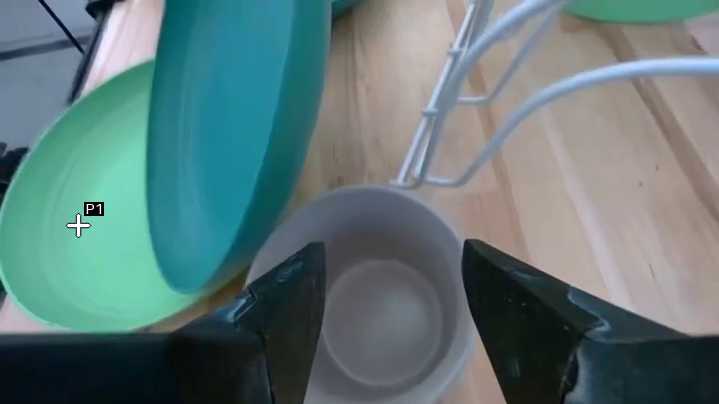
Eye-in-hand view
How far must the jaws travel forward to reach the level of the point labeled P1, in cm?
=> 18.9 cm.
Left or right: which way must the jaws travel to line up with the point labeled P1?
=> Left.
